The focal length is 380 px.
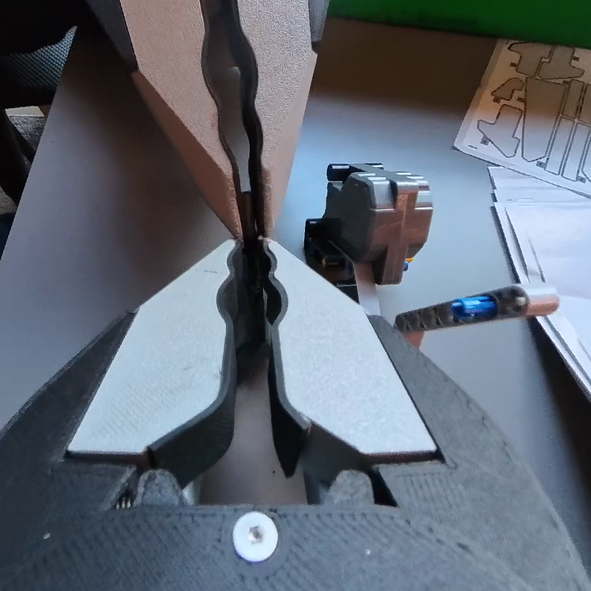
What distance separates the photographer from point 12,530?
0.051 meters

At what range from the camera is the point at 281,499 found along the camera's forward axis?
144mm

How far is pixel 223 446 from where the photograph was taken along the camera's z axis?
7.6 cm

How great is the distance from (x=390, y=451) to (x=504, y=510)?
0.017 metres

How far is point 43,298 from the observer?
15.9cm

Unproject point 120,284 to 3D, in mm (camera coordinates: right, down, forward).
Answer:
(-81, -5, 165)

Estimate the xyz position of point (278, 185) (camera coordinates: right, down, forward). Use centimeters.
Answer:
(-0.7, -4.0, 13.3)

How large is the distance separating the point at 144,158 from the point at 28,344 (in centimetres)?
10.9

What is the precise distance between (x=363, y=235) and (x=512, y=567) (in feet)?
0.336

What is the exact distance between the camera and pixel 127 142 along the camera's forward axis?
19.3cm

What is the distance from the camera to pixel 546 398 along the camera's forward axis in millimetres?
168

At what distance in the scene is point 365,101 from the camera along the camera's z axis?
21.8 cm

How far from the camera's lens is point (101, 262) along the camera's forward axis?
0.550ft

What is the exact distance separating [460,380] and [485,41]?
0.704 ft

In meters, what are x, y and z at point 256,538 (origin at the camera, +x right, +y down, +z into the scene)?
(-0.006, 0.034, 0.054)

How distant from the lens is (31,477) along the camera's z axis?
0.057 metres
